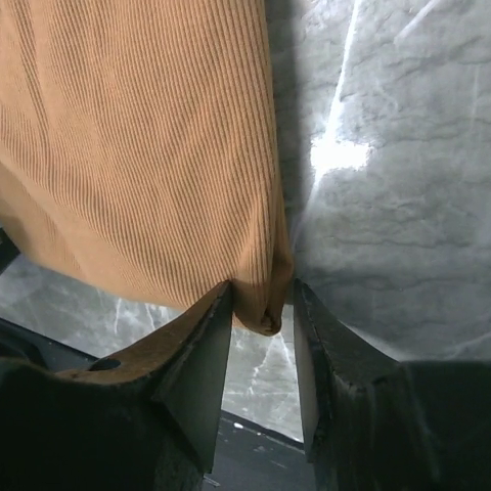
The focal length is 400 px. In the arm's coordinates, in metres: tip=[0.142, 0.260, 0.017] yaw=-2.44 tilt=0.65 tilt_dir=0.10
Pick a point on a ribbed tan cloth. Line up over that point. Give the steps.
Ribbed tan cloth: at (109, 122)
Where the gripper would land: (261, 293)
Error right in the image ≈ -0.063 m
Error up in the image ≈ 0.056 m
Image right, in the arm's axes = (cos(yaw), sin(yaw)) = (cos(-2.44), sin(-2.44)) = (-0.764, -0.645)
Image up, in the arm's axes = (-sin(yaw), cos(yaw)) = (0.645, -0.764)
Move = error right · image right + error up · image up = -0.063 · (-0.764, -0.645) + 0.056 · (0.645, -0.764) = (0.084, -0.002) m
Target = tip + move = (0.142, 0.260) + (0.084, -0.002) = (0.226, 0.258) m
Length of the move = √(0.084² + (-0.002)²) = 0.084 m
Lined up before moving (within 0.02 m)? 0.084 ≥ 0.02, so no
